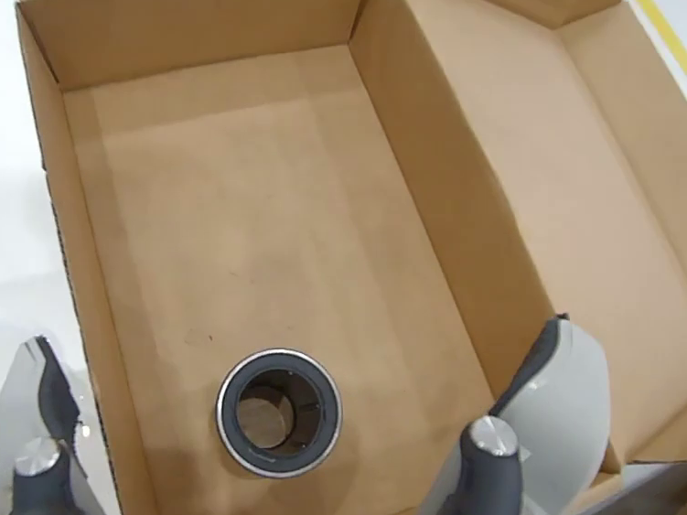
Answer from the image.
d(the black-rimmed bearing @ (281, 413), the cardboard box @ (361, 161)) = 0.170 m.
